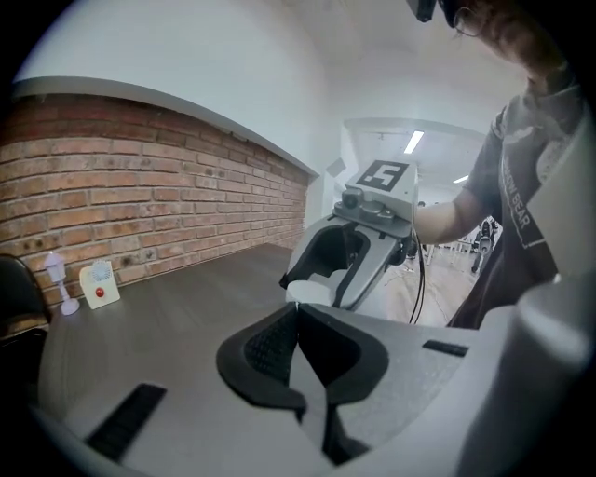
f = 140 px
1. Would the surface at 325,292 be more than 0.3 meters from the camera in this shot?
No
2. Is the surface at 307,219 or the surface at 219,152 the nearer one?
The surface at 219,152
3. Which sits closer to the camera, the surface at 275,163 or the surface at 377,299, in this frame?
The surface at 377,299
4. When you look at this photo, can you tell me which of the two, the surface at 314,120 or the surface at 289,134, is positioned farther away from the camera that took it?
The surface at 314,120
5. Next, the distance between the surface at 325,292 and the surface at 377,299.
Approx. 0.484 meters
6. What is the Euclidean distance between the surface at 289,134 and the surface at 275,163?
Approx. 0.241 meters
